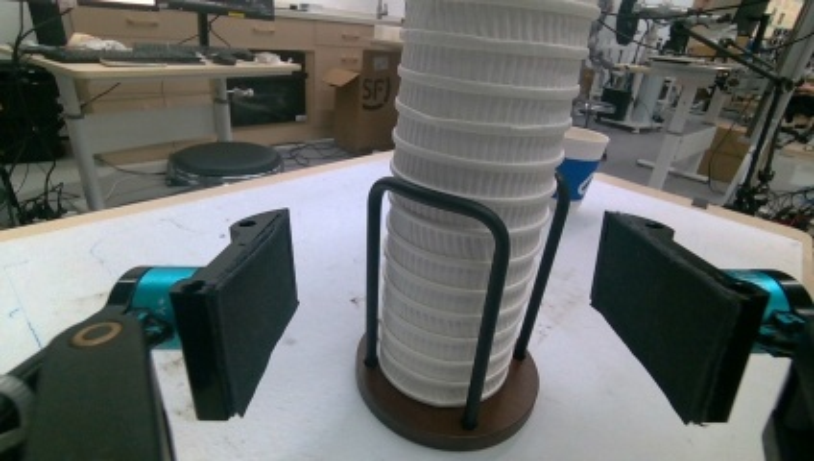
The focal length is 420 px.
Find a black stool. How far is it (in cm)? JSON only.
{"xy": [214, 164], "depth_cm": 116.9}
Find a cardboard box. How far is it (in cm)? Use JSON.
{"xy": [365, 116], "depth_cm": 267.3}
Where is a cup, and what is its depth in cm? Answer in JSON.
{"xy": [584, 141], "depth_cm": 45.8}
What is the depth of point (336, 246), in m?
0.379
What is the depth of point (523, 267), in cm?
18.9
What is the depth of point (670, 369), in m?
0.072
